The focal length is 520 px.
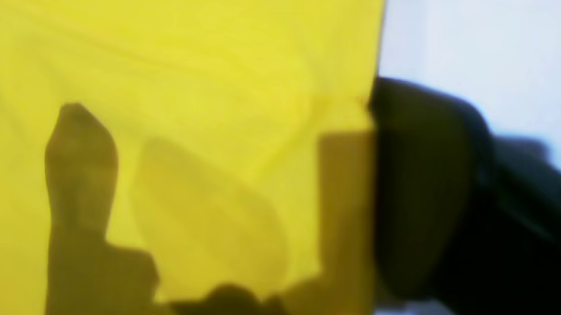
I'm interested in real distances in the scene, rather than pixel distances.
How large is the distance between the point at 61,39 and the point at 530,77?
0.403ft

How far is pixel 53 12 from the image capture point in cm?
15.4

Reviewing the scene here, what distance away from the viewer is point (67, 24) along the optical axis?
0.500 ft

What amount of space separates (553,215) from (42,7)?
0.487 feet

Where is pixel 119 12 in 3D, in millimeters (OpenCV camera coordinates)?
(-47, -43, 148)

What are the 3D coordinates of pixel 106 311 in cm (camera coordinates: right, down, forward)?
(-5.3, 4.7, 15.3)

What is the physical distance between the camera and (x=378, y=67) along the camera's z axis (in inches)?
5.03

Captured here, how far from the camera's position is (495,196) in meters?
0.068

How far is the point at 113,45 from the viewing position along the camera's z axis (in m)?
0.149

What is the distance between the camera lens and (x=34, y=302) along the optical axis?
16.5 cm

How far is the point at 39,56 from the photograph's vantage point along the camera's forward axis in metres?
0.156

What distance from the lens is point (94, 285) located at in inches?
6.08

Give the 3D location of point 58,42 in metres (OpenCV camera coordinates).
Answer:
(-0.069, -0.036, 0.153)

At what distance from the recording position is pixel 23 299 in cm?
16.6
